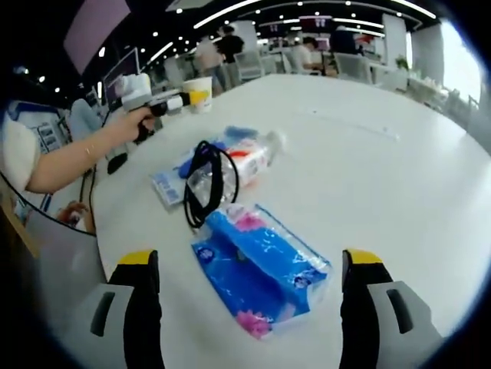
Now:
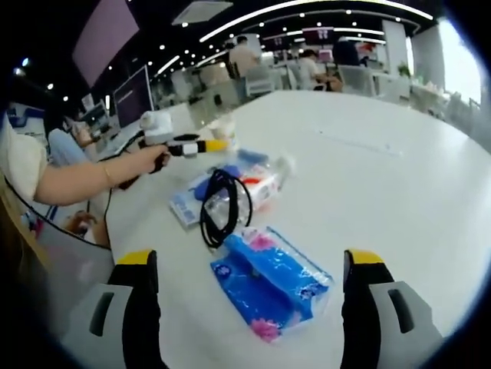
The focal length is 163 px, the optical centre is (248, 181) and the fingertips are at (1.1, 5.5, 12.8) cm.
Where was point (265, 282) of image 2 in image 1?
[252, 267]
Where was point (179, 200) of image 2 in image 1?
[162, 178]
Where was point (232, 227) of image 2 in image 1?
[216, 205]
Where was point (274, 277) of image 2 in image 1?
[263, 262]
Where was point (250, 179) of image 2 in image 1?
[237, 152]
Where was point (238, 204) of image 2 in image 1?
[223, 179]
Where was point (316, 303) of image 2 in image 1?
[313, 292]
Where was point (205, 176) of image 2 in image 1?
[191, 154]
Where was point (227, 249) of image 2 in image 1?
[210, 229]
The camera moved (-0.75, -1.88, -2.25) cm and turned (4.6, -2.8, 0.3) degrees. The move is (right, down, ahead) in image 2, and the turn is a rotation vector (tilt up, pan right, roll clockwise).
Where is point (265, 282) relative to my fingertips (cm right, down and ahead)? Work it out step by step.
Match in image 1: (252, 267)
Lens distortion: too large to triangulate
Estimated depth ≈ 15.0 cm
Right of the camera ≈ 1.8 cm
Down from the camera ≈ 10.8 cm
From the fingertips = (right, down, depth) − fingertips = (1.8, 10.8, 15.0) − (1.1, 5.5, 12.8) = (0.7, 5.3, 2.2) cm
Would the fingertips close on that exact spot? no
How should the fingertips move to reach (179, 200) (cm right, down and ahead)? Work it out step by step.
Match in image 1: (162, 178)
Lens distortion: small
Without the rotation = (162, 178) rotated by (-4.6, 2.8, -0.3) degrees = (172, 191)
Disparity in y = 191 − 200 = -9 px, too small to triangulate
Estimated depth ≈ 29.8 cm
Right of the camera ≈ -13.5 cm
Down from the camera ≈ 3.7 cm
From the fingertips = (right, down, depth) − fingertips = (-13.5, 3.7, 29.8) − (1.1, 5.5, 12.8) = (-14.6, -1.8, 17.0) cm
Would the fingertips close on that exact spot? no
